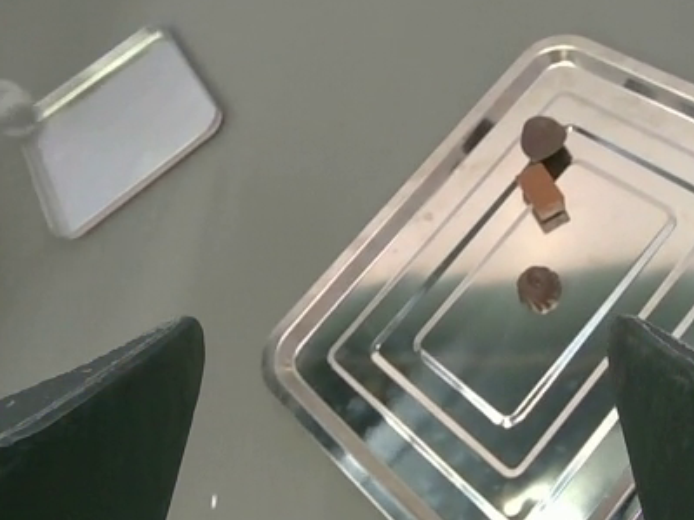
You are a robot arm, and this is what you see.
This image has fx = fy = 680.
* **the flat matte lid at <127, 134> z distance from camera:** 67 centimetres.
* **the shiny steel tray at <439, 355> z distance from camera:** 45 centimetres.
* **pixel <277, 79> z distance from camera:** 62 centimetres.
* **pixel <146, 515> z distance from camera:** 12 centimetres.
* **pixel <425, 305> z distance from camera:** 47 centimetres.
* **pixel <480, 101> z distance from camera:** 51 centimetres.
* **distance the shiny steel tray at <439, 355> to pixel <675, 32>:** 30 centimetres.
